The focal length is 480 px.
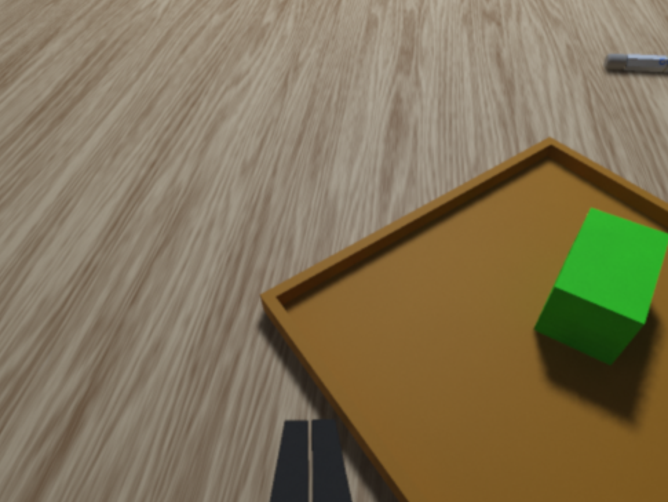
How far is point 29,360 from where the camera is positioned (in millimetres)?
177

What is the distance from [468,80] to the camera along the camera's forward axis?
0.969 feet

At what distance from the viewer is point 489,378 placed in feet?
0.54

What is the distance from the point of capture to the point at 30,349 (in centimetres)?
18.0

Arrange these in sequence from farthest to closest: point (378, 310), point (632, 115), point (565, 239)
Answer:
point (632, 115), point (565, 239), point (378, 310)

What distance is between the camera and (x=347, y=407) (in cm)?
15.2

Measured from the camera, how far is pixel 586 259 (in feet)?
0.54

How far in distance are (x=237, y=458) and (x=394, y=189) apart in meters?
0.14

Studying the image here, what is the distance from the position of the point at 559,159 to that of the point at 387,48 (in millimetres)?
148

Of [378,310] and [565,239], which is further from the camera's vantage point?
[565,239]

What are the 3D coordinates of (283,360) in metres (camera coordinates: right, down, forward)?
(-0.019, 0.040, 0.175)

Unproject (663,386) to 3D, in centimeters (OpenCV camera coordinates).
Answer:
(10.6, 4.4, 16.2)

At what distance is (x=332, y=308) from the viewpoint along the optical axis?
0.18 meters

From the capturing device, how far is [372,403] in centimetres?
16.0

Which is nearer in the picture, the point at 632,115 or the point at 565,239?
the point at 565,239

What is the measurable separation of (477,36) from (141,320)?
286 mm

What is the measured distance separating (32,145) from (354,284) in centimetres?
20.9
